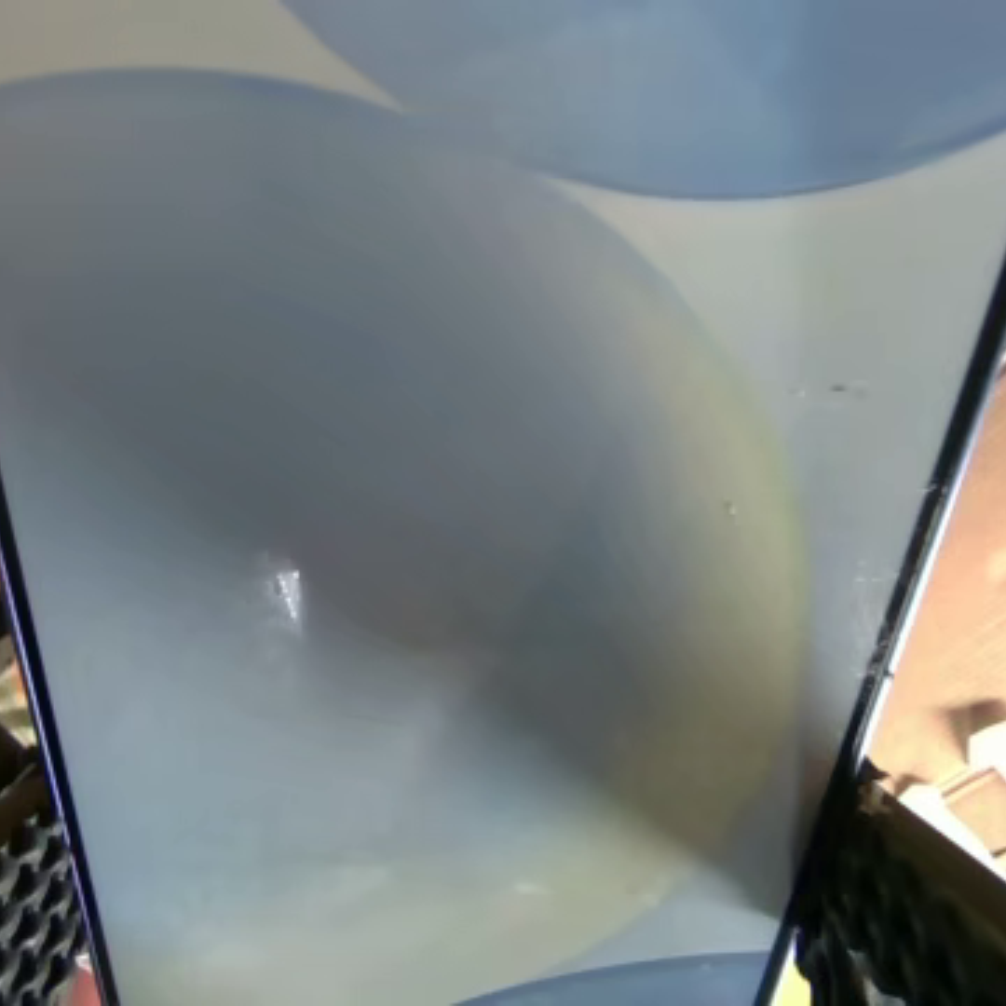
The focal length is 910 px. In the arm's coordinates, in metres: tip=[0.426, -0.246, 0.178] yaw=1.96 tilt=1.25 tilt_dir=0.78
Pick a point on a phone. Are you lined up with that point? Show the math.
Phone: pixel (473, 305)
Going straight down, the gripper lands at: (396, 825)
Gap right in the picture ~ 0.039 m
Gap up in the picture ~ 0.032 m
Picture right, in the arm's axes = (cos(yaw), sin(yaw)) = (cos(1.96), sin(1.96)) = (-0.379, 0.925)
Picture up, in the arm's axes = (-sin(yaw), cos(yaw)) = (-0.925, -0.379)
Move = gap right * picture right + gap up * picture up = 0.039 * (-0.379, 0.925) + 0.032 * (-0.925, -0.379) = (-0.044, 0.024) m
Target = tip + move = (0.426, -0.246) + (-0.044, 0.024) = (0.382, -0.222) m
Length of the move = sqrt((-0.044)**2 + 0.024**2) = 0.050 m
Lined up (within 0.02 m)? 0.050 >= 0.02, so no
